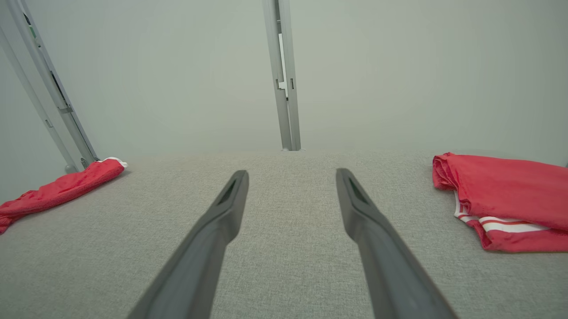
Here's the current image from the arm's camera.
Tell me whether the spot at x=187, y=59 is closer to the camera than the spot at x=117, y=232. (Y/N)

N

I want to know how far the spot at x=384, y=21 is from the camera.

~24.4 inches

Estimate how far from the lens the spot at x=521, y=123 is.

~25.8 inches

